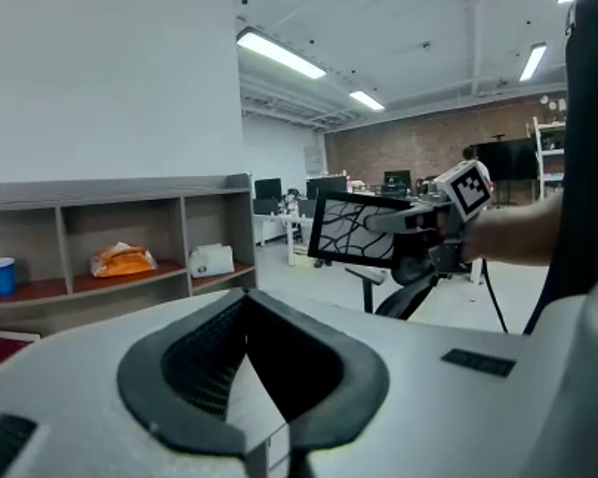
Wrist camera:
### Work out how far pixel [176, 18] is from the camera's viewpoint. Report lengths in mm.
~483 millimeters

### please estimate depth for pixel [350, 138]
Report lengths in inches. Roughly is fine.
~204 inches

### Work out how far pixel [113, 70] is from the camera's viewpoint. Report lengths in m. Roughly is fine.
~0.38 meters

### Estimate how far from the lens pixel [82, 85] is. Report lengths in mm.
~329 millimeters

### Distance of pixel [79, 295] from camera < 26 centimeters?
nope

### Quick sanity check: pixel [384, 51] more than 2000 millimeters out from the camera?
yep

